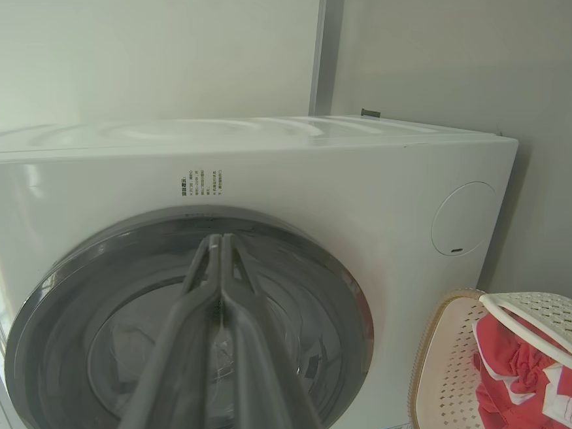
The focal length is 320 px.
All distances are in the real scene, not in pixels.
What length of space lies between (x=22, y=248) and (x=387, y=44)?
0.84m

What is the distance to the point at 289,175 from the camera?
1.323ft

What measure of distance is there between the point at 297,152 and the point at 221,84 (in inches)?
25.87

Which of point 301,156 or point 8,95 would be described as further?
point 8,95

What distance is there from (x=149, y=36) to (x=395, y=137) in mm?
728

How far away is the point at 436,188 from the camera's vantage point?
469 mm

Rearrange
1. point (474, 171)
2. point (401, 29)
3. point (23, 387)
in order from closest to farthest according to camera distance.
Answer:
1. point (23, 387)
2. point (474, 171)
3. point (401, 29)

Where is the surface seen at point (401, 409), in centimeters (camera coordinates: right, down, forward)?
(20.5, 34.8, 58.6)

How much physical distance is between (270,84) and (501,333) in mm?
838

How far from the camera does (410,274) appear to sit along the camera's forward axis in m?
0.50

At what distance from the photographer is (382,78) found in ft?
2.75

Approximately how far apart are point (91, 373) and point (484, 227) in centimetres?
59.5

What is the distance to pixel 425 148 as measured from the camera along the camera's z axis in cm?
44.8

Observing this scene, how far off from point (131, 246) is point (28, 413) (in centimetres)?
27.8

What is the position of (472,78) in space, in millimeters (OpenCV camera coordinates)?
(304, -223, 596)

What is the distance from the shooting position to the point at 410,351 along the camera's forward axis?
1.789ft

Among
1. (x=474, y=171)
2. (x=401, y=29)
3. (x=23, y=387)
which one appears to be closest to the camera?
(x=23, y=387)

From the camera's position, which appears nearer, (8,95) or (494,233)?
(494,233)

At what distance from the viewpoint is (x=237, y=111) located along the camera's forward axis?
98.6cm

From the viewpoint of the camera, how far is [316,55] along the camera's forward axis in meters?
1.00

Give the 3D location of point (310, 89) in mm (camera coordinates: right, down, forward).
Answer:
(69, -379, 1038)

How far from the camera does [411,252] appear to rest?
48.6 cm
